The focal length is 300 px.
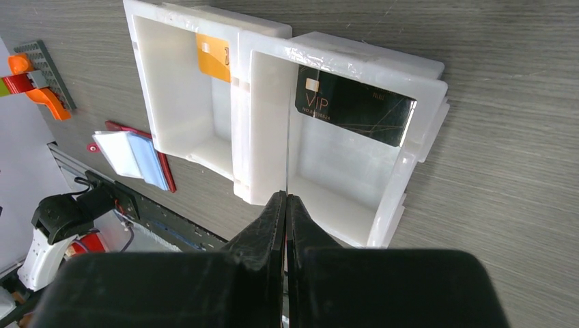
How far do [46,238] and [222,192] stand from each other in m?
0.438

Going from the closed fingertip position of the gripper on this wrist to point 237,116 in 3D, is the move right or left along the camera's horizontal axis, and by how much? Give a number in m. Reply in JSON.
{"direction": "left", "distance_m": 0.036}

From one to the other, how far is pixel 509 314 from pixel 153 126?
1.229 feet

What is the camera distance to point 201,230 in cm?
52.6

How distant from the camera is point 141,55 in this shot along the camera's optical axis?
0.814 ft

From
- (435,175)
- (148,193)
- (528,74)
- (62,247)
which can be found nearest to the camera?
(528,74)

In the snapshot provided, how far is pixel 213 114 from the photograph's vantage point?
0.352 meters

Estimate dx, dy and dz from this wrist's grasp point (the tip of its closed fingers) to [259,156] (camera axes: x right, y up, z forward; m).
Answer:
(-0.022, 0.024, 0.089)

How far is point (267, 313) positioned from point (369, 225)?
0.221m

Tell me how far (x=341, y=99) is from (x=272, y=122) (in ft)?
0.185

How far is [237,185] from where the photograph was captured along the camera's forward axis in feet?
0.839

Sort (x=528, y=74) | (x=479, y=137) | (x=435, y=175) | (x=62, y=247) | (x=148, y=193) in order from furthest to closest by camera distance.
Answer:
(x=62, y=247) > (x=148, y=193) > (x=435, y=175) > (x=479, y=137) > (x=528, y=74)

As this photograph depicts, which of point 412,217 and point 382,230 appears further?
point 412,217

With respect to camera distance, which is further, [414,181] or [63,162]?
[63,162]

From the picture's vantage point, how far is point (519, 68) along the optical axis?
17.6 cm

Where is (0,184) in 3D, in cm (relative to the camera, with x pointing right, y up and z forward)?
(-74.7, -4.9, 75.2)

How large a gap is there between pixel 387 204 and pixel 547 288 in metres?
0.167

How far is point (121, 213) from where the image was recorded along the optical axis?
71.0 centimetres

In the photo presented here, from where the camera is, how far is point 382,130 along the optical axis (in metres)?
0.211

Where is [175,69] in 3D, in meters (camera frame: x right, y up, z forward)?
(-0.111, 0.091, 0.281)

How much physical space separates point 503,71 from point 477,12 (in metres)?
0.039

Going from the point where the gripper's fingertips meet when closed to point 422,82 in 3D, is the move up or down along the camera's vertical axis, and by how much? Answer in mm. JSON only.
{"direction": "up", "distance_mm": 55}

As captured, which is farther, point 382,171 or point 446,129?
point 382,171

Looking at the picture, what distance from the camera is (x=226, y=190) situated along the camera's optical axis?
419mm

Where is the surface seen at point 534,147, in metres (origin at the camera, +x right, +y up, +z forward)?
(0.159, 0.011, 0.190)

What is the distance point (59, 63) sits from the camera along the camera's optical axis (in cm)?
53.1

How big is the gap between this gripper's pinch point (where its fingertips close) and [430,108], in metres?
0.082
